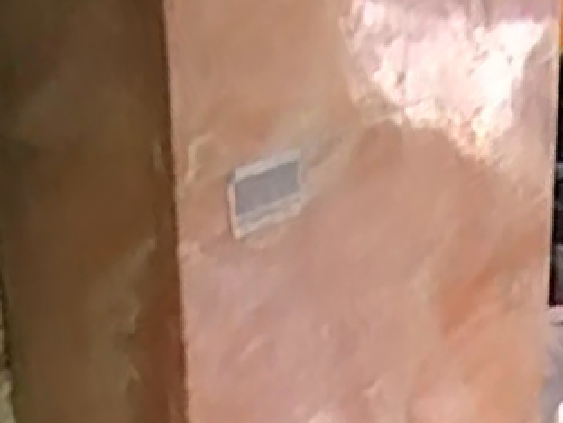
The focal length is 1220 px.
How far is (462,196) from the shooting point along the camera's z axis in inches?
33.85

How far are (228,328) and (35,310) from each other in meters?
0.136

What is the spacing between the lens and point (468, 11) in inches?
31.82

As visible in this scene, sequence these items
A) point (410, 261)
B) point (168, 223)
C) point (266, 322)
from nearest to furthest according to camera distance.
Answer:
point (168, 223), point (266, 322), point (410, 261)

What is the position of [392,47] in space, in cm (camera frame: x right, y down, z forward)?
(6.9, -10.2, 76.1)

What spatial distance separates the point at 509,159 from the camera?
90.0 centimetres

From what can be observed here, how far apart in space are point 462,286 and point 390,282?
82 mm

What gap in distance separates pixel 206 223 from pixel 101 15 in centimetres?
12.4

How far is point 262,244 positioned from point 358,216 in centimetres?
8.6

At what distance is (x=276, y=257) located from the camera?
72.6cm

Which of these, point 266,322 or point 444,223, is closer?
point 266,322

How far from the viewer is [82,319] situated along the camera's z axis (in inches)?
29.12

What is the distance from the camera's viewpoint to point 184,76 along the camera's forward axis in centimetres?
63.5

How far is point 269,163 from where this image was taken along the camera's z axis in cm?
70.0

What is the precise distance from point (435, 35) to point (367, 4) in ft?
0.228

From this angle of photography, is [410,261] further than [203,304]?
Yes

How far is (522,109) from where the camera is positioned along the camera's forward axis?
0.897m

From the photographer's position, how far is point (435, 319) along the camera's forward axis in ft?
2.787

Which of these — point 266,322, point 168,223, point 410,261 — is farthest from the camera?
point 410,261

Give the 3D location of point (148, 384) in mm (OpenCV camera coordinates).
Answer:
(-74, 98, 711)

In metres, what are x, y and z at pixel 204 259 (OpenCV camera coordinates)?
(-0.041, 0.026, 0.675)

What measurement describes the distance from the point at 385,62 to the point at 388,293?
157mm

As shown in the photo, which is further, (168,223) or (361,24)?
(361,24)
